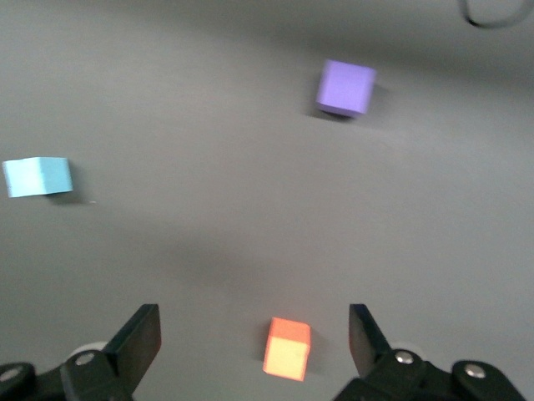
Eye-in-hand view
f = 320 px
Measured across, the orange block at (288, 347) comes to 3 inches.
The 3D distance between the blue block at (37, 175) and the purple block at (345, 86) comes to 19 inches.
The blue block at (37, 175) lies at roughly 20 inches from the camera.
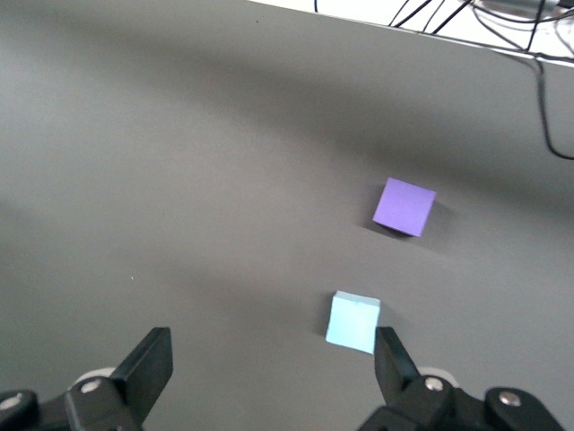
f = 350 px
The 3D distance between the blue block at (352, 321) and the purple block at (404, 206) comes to 6 inches.
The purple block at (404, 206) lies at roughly 18 inches from the camera.
